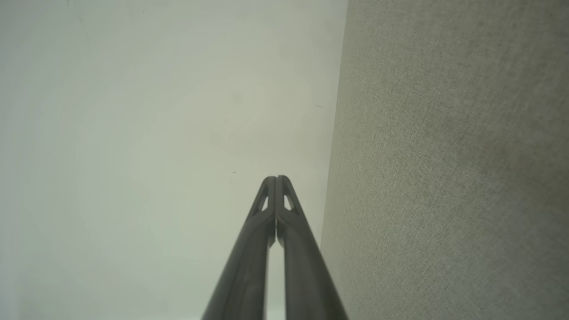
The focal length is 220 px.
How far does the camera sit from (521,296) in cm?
11.0

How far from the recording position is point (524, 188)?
0.349 feet

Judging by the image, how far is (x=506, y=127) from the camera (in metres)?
0.112

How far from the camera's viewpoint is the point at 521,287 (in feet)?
0.359
